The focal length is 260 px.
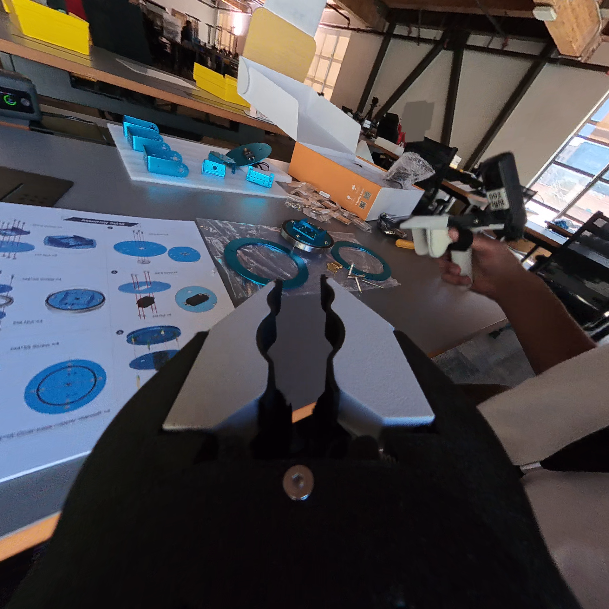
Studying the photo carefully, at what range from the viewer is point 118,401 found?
171 millimetres

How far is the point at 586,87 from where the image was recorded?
4255 millimetres

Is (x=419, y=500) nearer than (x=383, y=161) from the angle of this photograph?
Yes

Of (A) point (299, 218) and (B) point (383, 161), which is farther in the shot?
(B) point (383, 161)

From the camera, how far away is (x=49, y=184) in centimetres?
32.5

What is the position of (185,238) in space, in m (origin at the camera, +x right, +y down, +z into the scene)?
(-0.157, -0.087, 0.337)

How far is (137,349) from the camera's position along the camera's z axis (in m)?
0.202

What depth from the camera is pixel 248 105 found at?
152.6cm

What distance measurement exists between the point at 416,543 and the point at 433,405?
33 mm

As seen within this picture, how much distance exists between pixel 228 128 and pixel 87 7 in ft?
3.726

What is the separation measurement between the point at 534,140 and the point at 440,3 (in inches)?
122.02

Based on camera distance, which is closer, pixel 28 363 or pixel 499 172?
pixel 28 363

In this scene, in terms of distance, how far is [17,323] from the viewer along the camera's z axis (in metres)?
0.184

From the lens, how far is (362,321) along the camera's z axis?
100mm

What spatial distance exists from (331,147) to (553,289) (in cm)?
206.1

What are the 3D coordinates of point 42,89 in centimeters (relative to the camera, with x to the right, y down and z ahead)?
(-92.9, -76.2, 90.8)

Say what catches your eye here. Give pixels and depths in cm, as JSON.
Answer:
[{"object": "bench", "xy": [428, 316], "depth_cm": 40.1}, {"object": "open instruction sheet", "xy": [99, 296], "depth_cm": 22.6}]

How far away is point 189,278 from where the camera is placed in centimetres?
28.4
